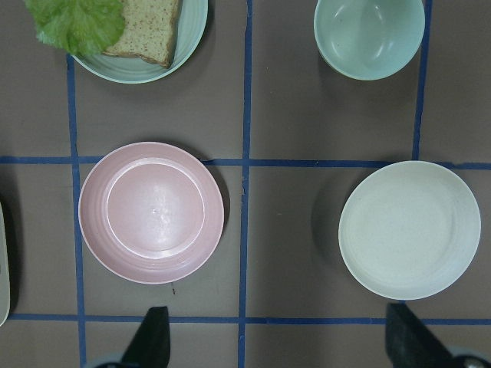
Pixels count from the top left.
Input: the depth at the pink plate at (150,211)?
Output: Approx. 20.2 inches
Input: Can I get the width of the pink plate at (150,211)?
Output: Approx. 7.9 inches
Input: Distance, the cream-white plate at (409,230) to the pink plate at (150,211)?
Output: Approx. 14.8 inches
Input: Depth to the cream-white plate at (409,230), please.
Output: Approx. 20.3 inches
